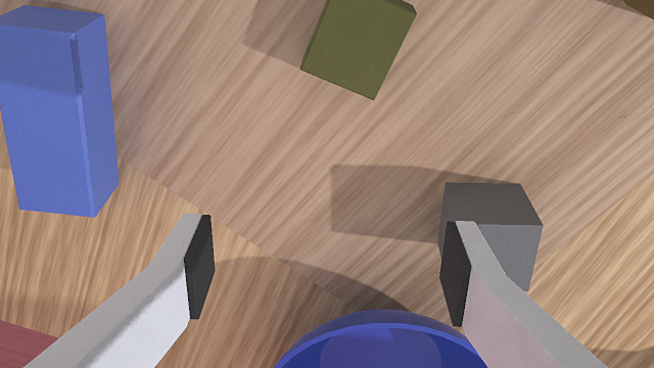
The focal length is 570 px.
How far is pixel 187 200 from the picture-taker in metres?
0.271

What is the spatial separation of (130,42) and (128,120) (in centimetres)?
3.5

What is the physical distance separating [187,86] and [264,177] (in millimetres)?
54

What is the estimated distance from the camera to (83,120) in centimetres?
21.8

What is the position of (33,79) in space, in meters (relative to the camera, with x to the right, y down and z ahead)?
(-0.109, -0.039, 0.210)

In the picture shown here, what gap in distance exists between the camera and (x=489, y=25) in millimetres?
227

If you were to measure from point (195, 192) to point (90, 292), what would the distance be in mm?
90

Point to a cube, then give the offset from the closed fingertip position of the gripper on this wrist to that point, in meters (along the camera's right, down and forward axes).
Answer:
(497, 223), offset (0.070, -0.001, 0.077)

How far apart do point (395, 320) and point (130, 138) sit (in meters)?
0.146

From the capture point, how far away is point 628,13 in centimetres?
22.3

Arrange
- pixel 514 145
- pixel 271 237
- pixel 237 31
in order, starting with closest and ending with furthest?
pixel 237 31, pixel 514 145, pixel 271 237

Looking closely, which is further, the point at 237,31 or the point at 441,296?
the point at 441,296

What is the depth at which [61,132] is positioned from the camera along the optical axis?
0.220 m

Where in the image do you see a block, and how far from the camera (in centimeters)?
(358, 43), 21.6 centimeters

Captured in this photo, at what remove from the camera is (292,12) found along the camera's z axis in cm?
22.6

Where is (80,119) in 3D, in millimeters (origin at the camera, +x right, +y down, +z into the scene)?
(-95, -25, 217)

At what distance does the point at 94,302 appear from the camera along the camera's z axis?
12.02 inches

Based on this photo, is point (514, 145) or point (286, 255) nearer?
point (514, 145)

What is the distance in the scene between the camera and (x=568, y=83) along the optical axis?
0.779 feet
